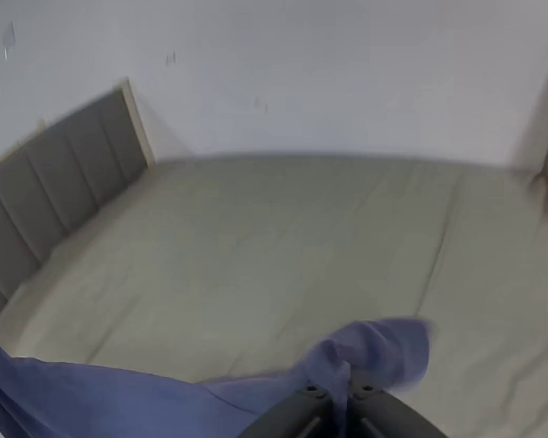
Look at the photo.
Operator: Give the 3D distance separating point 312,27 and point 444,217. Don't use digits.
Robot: six hundred thirty-one millimetres
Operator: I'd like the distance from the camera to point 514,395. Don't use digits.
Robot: two hundred forty-nine millimetres
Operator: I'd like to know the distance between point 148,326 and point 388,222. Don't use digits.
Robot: five hundred twenty-two millimetres
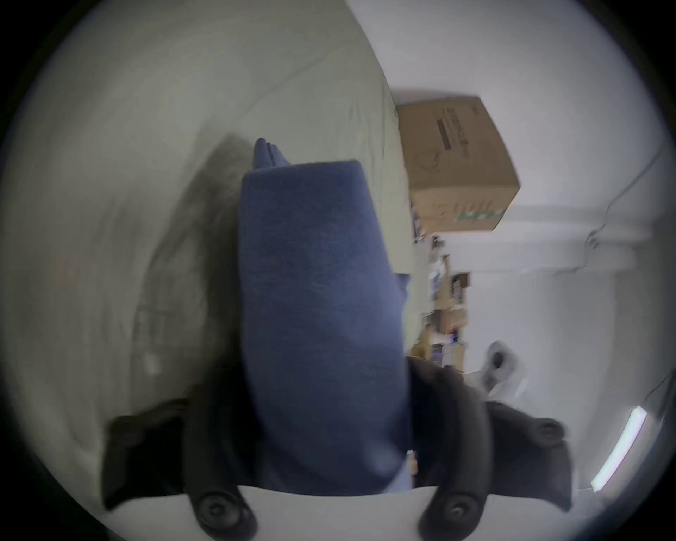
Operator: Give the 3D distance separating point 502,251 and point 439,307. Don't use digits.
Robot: one thousand seven hundred thirty-seven millimetres
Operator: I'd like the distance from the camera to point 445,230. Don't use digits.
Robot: one thousand seventy millimetres
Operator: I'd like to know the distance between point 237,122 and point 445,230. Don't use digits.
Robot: one thousand two hundred twenty-six millimetres
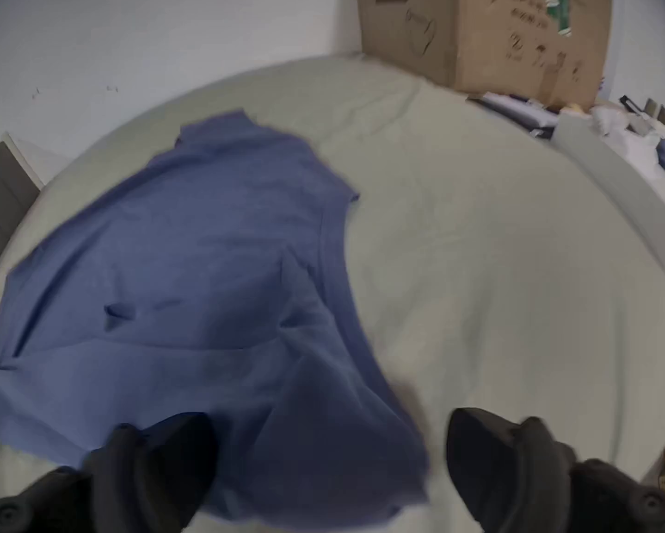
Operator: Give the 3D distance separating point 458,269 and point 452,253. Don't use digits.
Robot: thirteen millimetres
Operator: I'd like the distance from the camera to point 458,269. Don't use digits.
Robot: one hundred sixty-three millimetres
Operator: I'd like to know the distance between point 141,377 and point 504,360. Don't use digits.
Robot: two hundred seventy-three millimetres
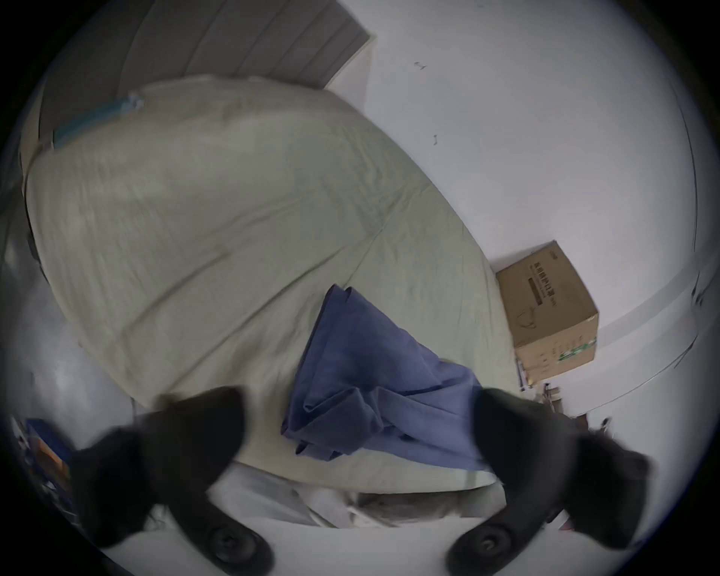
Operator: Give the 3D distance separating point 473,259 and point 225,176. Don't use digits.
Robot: eight hundred ninety millimetres
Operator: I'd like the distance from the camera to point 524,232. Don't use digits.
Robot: one thousand seventeen millimetres
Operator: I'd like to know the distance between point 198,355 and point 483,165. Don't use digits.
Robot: one thousand two hundred forty millimetres
